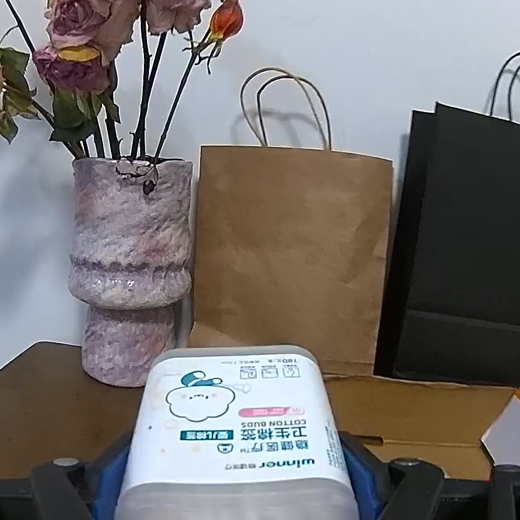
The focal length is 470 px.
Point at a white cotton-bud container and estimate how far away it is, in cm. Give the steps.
Location: (235, 476)
Edge pixels: (127, 462), (344, 463)
Span in pixels = sqrt((344 - 127)^2 + (463 - 462)^2) = 217 px
Actual span ≈ 5.6 cm
Depth = focal length * actual span / span in pixels = 470 * 5.6 / 217 = 12.1 cm
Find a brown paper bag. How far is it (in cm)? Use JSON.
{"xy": [291, 224], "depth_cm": 47.3}
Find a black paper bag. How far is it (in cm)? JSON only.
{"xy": [514, 219], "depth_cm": 39.0}
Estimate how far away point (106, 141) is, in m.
0.455
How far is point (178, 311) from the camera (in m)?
0.555
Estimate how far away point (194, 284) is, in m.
0.522
